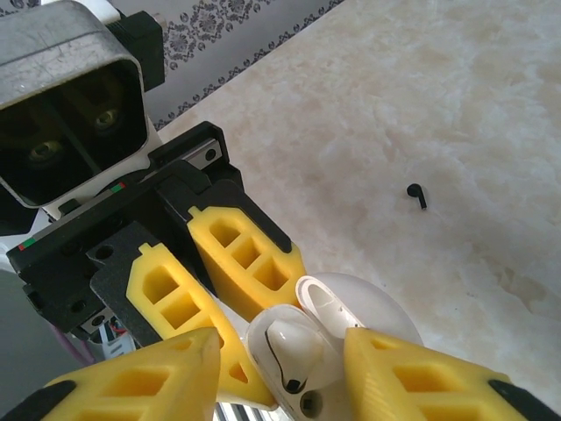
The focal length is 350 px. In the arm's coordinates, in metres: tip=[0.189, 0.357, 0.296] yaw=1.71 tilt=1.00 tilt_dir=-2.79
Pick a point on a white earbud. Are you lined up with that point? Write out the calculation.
White earbud: pixel (294, 344)
Where the gripper would land if lowered straight down: (286, 346)
Gap right in the picture ≈ 0.002 m
Gap up in the picture ≈ 0.001 m
Picture right, in the arm's axes = (cos(yaw), sin(yaw)) = (cos(1.71), sin(1.71)) = (-0.139, 0.990)
Picture up, in the arm's axes = (-sin(yaw), cos(yaw)) = (-0.990, -0.139)
Move = gap right × picture right + gap up × picture up = 0.002 × (-0.139, 0.990) + 0.001 × (-0.990, -0.139) = (-0.001, 0.002) m
Goal = tip + move = (0.189, 0.357) + (-0.001, 0.002) = (0.188, 0.359) m
Distance to move = √((-0.001)² + 0.002²) = 0.002 m
Lined up (within 0.02 m)? 0.002 < 0.02, so yes
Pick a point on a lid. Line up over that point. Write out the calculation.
Lid: pixel (344, 302)
Where the gripper would land if lowered straight down: (286, 346)
Gap right in the picture ≈ 0.018 m
Gap up in the picture ≈ 0.010 m
Picture right, in the arm's axes = (cos(yaw), sin(yaw)) = (cos(1.71), sin(1.71)) = (-0.139, 0.990)
Picture up, in the arm's axes = (-sin(yaw), cos(yaw)) = (-0.990, -0.139)
Move = gap right × picture right + gap up × picture up = 0.018 × (-0.139, 0.990) + 0.010 × (-0.990, -0.139) = (-0.012, 0.016) m
Goal = tip + move = (0.189, 0.357) + (-0.012, 0.016) = (0.177, 0.373) m
Distance to move = √((-0.012)² + 0.016²) = 0.02000 m
Lined up before the move (within 0.02 m)? 0.02000 ≥ 0.02, so no
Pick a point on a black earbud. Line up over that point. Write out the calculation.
Black earbud: pixel (414, 190)
Where the gripper would land if lowered straight down: (286, 346)
Gap right in the picture ≈ 0.073 m
Gap up in the picture ≈ 0.203 m
Picture right, in the arm's axes = (cos(yaw), sin(yaw)) = (cos(1.71), sin(1.71)) = (-0.139, 0.990)
Picture up, in the arm's axes = (-sin(yaw), cos(yaw)) = (-0.990, -0.139)
Move = gap right × picture right + gap up × picture up = 0.073 × (-0.139, 0.990) + 0.203 × (-0.990, -0.139) = (-0.211, 0.044) m
Goal = tip + move = (0.189, 0.357) + (-0.211, 0.044) = (-0.022, 0.401) m
Distance to move = √((-0.211)² + 0.044²) = 0.216 m
Lined up before the move (within 0.02 m)? 0.216 ≥ 0.02, so no
